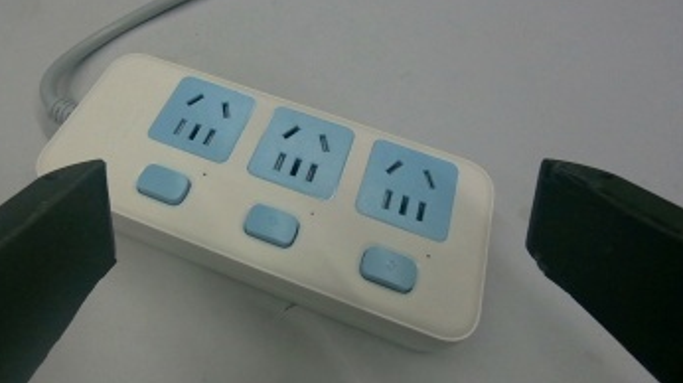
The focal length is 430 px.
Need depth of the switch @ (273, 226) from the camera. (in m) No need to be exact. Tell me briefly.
The camera sees the switch @ (273, 226) at a depth of 0.15 m.
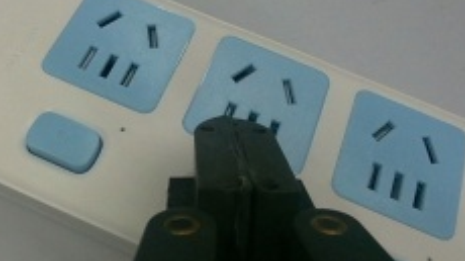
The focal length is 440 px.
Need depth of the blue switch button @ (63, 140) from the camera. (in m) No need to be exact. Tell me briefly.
The camera sees the blue switch button @ (63, 140) at a depth of 0.11 m.
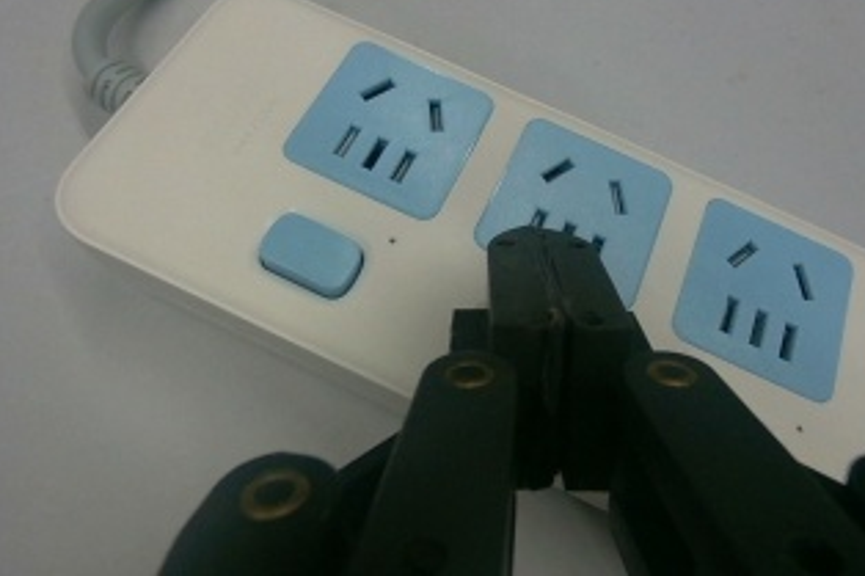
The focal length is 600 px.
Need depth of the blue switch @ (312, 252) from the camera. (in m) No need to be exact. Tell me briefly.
The camera sees the blue switch @ (312, 252) at a depth of 0.11 m.
